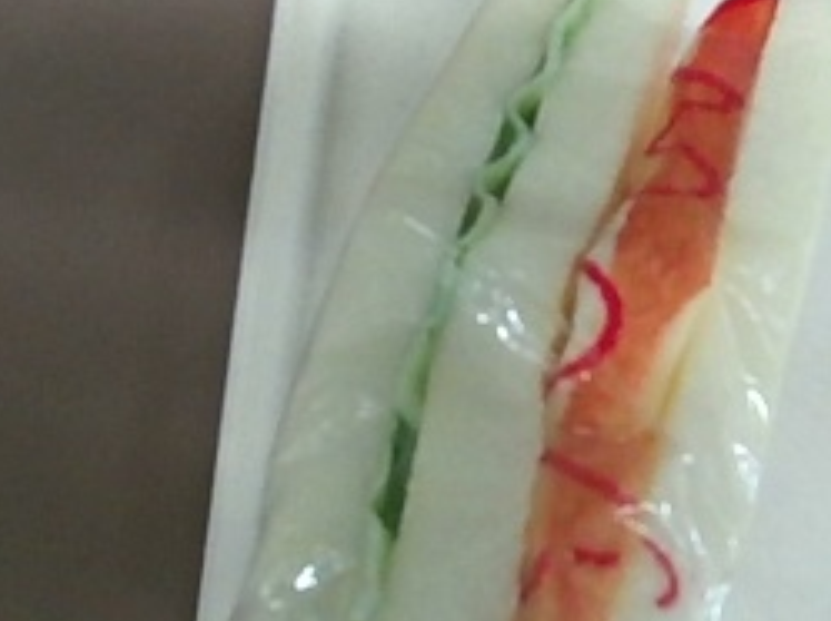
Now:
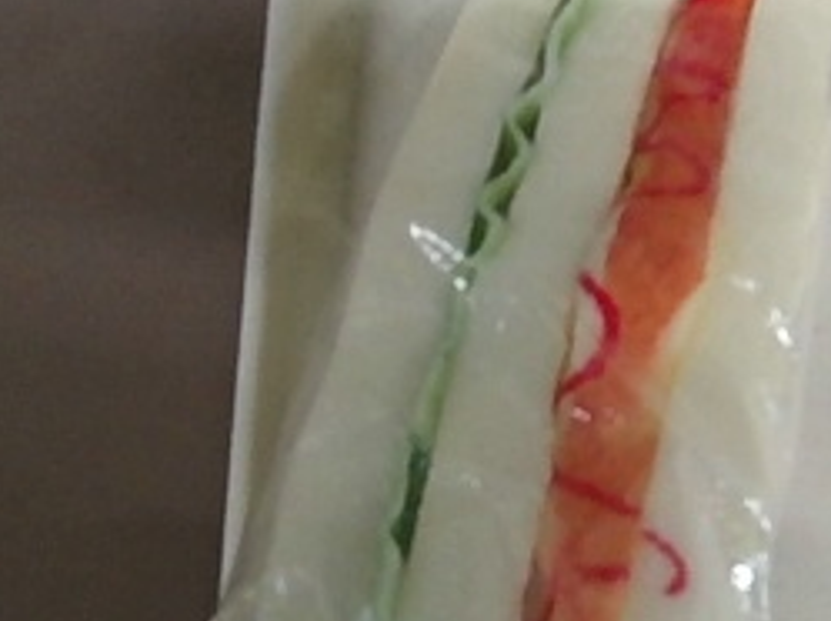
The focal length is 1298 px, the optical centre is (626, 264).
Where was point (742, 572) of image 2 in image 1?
moved
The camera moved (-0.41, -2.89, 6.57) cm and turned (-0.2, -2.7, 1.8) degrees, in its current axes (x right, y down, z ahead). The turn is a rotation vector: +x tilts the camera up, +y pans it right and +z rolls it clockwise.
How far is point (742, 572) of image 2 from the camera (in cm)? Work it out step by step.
Same point in image 1: it moved, so can't triangulate
Estimated depth ≈ 13.6 cm
